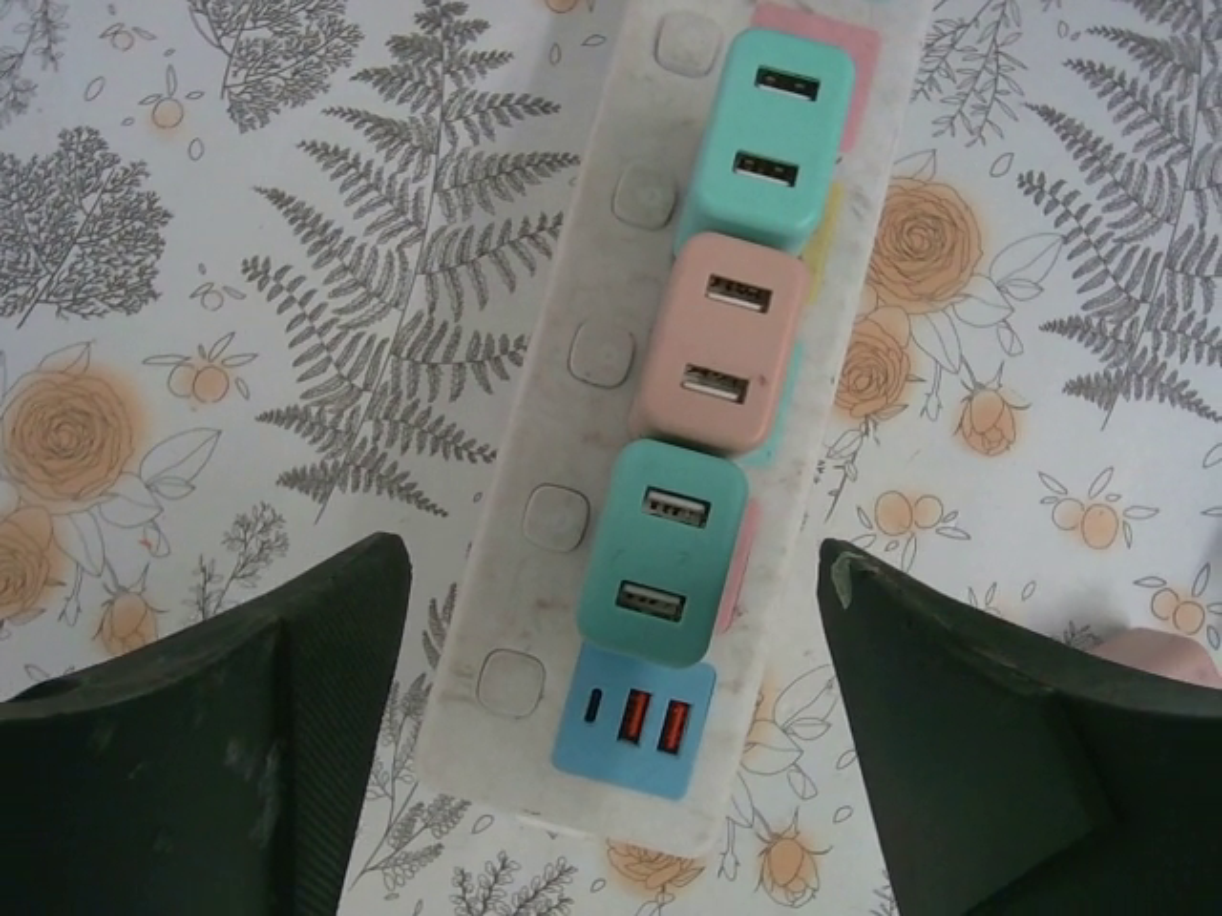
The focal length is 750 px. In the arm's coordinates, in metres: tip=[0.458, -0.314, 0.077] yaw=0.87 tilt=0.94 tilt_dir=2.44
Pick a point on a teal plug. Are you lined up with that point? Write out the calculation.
Teal plug: pixel (676, 500)
Spot straight below the gripper: (610, 553)
Offset right in the image ≈ 0.012 m
Offset up in the image ≈ 0.010 m
Image right, in the arm's axes = (cos(yaw), sin(yaw)) = (cos(0.87), sin(0.87)) = (0.645, 0.764)
Image up, in the arm's axes = (-sin(yaw), cos(yaw)) = (-0.764, 0.645)
Move = offset right * image right + offset up * image up = 0.012 * (0.645, 0.764) + 0.010 * (-0.764, 0.645) = (0.000, 0.016) m
Goal = tip + move = (0.458, -0.314) + (0.000, 0.016) = (0.458, -0.298) m
Length of the move = sqrt(0.000^2 + 0.016^2) = 0.016 m
Lined up (within 0.02 m)? 0.016 < 0.02, so yes
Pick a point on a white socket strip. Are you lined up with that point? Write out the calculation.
White socket strip: pixel (485, 743)
Spot straight below the gripper: (610, 553)
Offset right in the image ≈ -0.031 m
Offset up in the image ≈ -0.048 m
Image right, in the arm's axes = (cos(yaw), sin(yaw)) = (cos(0.87), sin(0.87)) = (0.645, 0.764)
Image up, in the arm's axes = (-sin(yaw), cos(yaw)) = (-0.764, 0.645)
Move = offset right * image right + offset up * image up = -0.031 * (0.645, 0.764) + (-0.048) * (-0.764, 0.645) = (0.017, -0.055) m
Goal = tip + move = (0.458, -0.314) + (0.017, -0.055) = (0.475, -0.369) m
Length of the move = sqrt(0.017^2 + (-0.055)^2) = 0.058 m
Lined up (within 0.02 m)? 0.058 >= 0.02, so no
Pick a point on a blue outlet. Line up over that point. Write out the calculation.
Blue outlet: pixel (634, 716)
Spot straight below the gripper: (610, 553)
Offset right in the image ≈ 0.005 m
Offset up in the image ≈ -0.042 m
Image right, in the arm's axes = (cos(yaw), sin(yaw)) = (cos(0.87), sin(0.87)) = (0.645, 0.764)
Image up, in the arm's axes = (-sin(yaw), cos(yaw)) = (-0.764, 0.645)
Move = offset right * image right + offset up * image up = 0.005 * (0.645, 0.764) + (-0.042) * (-0.764, 0.645) = (0.035, -0.023) m
Goal = tip + move = (0.458, -0.314) + (0.035, -0.023) = (0.493, -0.337) m
Length of the move = sqrt(0.035^2 + (-0.023)^2) = 0.042 m
Lined up to begin with (within 0.02 m)? 0.042 >= 0.02, so no
